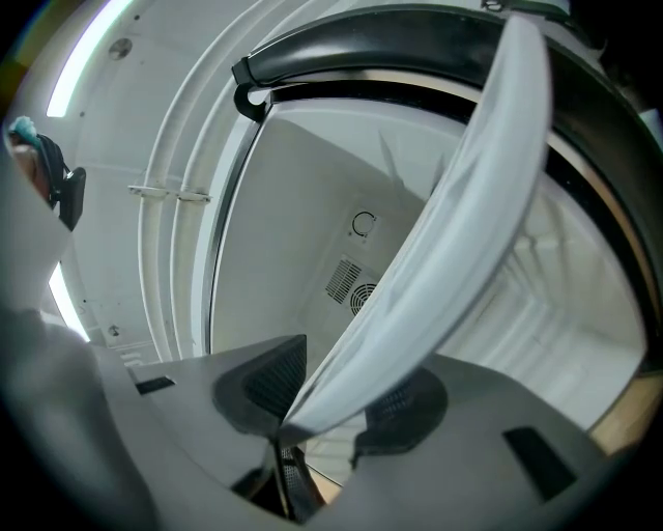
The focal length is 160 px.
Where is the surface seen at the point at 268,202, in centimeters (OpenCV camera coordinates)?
(-6.9, -6.4, 15.9)

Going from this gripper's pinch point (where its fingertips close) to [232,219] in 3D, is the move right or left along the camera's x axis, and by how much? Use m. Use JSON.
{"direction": "left", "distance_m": 0.093}

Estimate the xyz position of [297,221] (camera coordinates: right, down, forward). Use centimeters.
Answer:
(-4.7, -5.6, 21.1)

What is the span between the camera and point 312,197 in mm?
204

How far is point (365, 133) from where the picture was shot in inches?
3.45

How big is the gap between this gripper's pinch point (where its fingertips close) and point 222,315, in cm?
17.3

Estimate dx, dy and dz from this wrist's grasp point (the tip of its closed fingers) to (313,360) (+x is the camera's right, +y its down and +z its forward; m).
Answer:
(-0.033, 0.164, 0.201)

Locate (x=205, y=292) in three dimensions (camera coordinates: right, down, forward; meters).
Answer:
(-0.171, 0.043, 0.176)

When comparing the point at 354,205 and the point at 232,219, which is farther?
the point at 354,205

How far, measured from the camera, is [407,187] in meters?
0.138

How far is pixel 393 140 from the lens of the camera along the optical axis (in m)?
0.081

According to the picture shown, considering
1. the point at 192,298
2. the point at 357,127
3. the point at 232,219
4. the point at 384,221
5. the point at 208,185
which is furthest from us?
the point at 192,298

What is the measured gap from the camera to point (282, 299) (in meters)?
0.290

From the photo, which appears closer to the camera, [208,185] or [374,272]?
[374,272]

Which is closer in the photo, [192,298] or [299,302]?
[299,302]

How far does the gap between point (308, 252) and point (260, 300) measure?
0.380 feet

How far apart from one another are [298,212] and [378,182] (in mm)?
109

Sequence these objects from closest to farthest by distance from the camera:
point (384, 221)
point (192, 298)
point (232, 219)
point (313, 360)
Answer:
point (232, 219)
point (384, 221)
point (313, 360)
point (192, 298)

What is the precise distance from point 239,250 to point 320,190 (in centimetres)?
13.2

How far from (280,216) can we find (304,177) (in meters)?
0.054

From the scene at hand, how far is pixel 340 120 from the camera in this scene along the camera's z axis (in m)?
0.085

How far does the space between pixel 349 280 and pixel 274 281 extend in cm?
14.2

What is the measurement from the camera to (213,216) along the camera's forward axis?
0.781m

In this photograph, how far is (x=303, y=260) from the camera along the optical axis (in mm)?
279

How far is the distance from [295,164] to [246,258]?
124mm

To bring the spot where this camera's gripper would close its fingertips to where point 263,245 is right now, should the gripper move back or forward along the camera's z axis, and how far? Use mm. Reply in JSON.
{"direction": "forward", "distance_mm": 82}

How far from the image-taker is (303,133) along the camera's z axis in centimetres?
12.2
